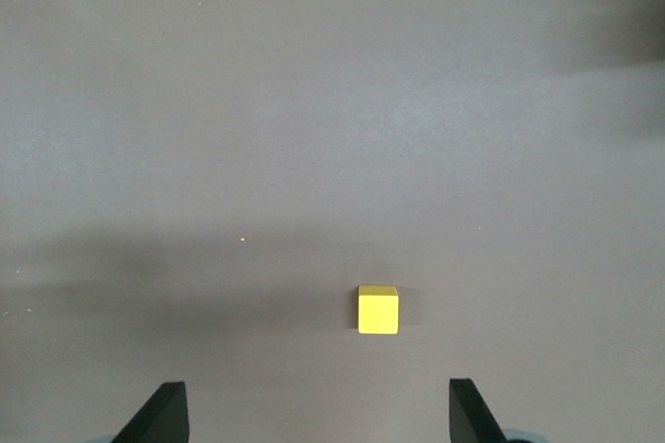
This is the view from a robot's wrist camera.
To pick up the yellow block, how wide is it across? Reply in plain English. Measured across, the yellow block comes to 4.9 centimetres.
i need the depth for the yellow block
Reply in plain English. The yellow block has a depth from the camera of 55.3 centimetres.
